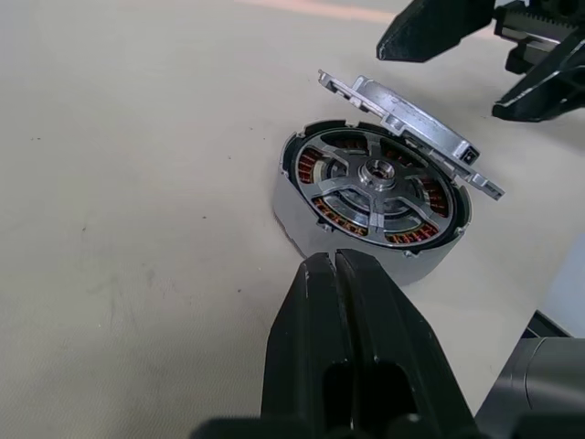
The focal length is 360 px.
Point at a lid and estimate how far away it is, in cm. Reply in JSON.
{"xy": [403, 118], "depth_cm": 13.1}
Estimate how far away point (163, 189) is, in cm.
16.3
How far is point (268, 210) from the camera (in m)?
0.17
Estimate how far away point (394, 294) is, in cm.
7.3
